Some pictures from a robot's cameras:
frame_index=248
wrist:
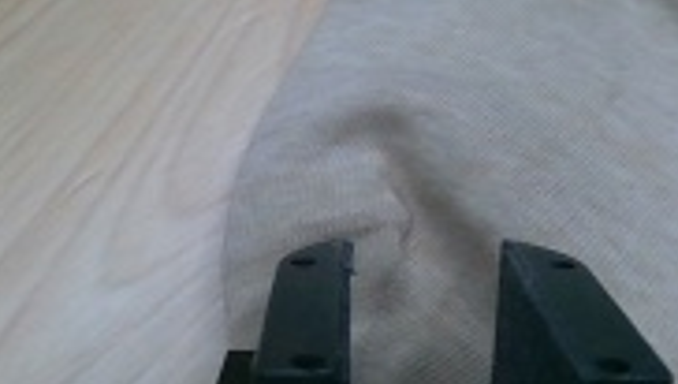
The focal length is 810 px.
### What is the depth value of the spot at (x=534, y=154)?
0.109 m

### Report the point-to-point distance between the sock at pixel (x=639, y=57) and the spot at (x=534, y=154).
0.029 m

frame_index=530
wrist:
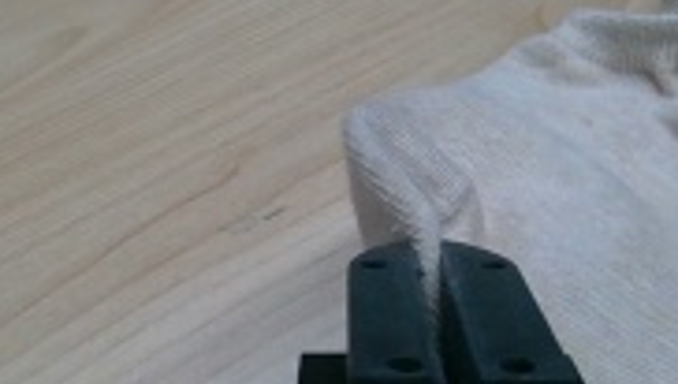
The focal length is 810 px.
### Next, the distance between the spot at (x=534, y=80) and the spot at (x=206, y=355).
0.100 m

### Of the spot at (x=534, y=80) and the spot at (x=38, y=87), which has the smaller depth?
the spot at (x=534, y=80)

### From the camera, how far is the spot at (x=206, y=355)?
0.195 m

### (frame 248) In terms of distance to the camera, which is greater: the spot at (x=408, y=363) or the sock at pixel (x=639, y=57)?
the sock at pixel (x=639, y=57)

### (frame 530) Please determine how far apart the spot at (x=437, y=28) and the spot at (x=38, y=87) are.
0.138 m

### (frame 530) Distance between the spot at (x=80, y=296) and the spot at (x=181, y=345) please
0.032 m

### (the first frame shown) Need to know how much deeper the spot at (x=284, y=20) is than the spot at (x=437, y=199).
0.041 m

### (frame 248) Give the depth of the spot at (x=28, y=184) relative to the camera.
0.130 m

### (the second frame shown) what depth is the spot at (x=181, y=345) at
0.198 m

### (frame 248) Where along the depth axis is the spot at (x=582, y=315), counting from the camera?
0.079 m

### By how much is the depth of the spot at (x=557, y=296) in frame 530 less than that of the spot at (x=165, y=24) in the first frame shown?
0.024 m

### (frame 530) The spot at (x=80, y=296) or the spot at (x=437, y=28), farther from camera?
the spot at (x=437, y=28)

